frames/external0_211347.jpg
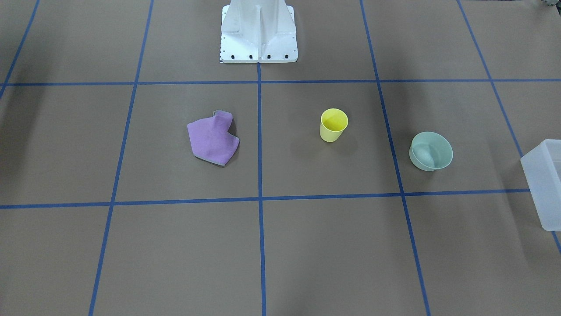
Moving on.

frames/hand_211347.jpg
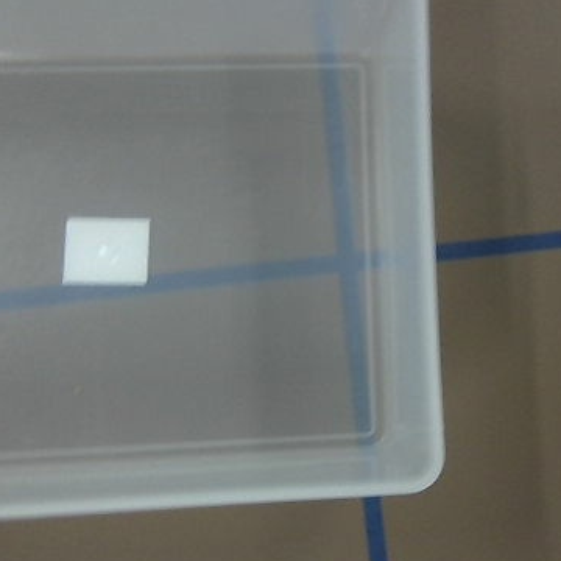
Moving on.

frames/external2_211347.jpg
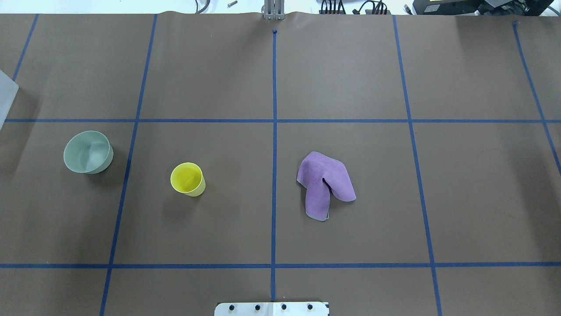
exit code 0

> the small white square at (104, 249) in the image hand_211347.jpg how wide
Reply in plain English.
I'd estimate 46 millimetres.
